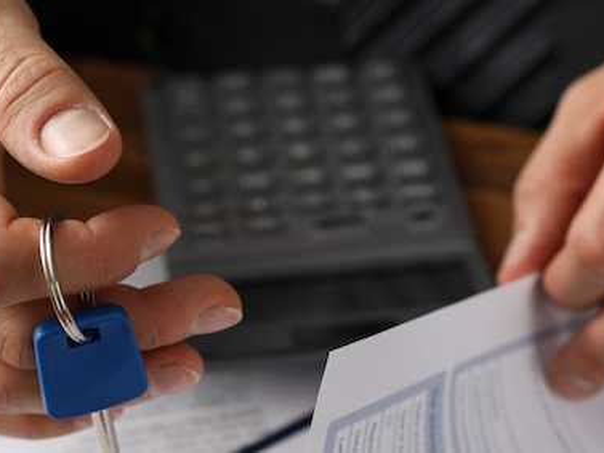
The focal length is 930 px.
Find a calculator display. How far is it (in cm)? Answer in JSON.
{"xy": [334, 309], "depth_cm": 37.5}
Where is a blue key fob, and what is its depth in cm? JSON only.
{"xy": [88, 364], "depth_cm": 22.0}
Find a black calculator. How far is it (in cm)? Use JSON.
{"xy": [311, 199], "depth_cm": 42.6}
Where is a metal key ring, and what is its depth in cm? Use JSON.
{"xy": [56, 282], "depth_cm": 20.9}
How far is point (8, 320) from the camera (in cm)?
22.7
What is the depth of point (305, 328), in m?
0.361
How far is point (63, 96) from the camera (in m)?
0.219
